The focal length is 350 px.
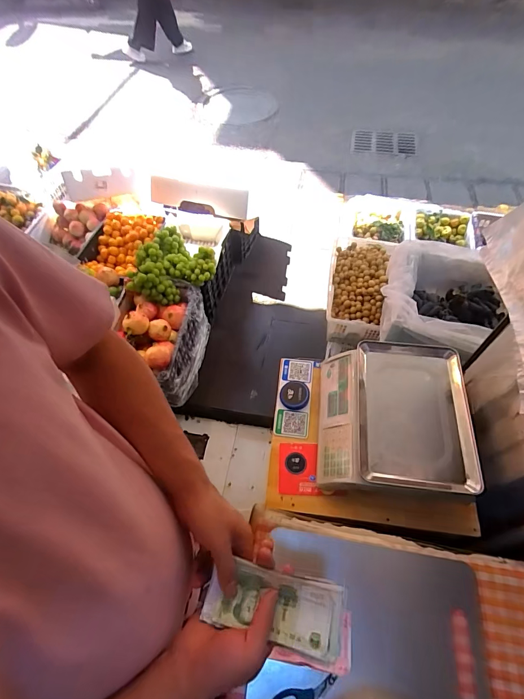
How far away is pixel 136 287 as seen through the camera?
151.8cm

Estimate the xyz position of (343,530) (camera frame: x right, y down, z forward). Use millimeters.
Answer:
(149, 331, 633)

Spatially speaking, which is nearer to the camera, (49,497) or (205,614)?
(49,497)

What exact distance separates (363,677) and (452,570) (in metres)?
0.213

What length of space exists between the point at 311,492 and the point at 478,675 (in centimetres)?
39.0

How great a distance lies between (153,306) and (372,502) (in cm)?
122.1

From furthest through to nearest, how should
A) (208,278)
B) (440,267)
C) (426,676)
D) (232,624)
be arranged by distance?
(208,278), (440,267), (426,676), (232,624)

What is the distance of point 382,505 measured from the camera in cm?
77.8

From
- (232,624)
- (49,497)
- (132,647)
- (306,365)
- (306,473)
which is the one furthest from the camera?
(306,365)

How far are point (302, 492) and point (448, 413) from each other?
378mm

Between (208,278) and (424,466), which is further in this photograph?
(208,278)

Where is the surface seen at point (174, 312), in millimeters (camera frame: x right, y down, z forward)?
(-387, -164, 1536)

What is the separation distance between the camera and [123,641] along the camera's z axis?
1.064 ft

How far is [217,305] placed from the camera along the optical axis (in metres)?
1.922

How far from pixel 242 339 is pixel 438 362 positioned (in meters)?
1.170

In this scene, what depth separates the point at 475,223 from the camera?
1.696m

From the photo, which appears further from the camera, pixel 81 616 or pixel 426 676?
pixel 426 676

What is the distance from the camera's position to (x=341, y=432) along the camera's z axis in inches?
31.97

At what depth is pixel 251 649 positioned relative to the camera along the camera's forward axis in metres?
0.353

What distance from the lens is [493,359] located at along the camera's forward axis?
0.864 metres

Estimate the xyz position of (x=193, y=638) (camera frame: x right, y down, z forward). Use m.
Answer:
(-0.072, 0.306, 0.366)

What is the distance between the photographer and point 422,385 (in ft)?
2.657

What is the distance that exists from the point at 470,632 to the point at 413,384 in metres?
0.452
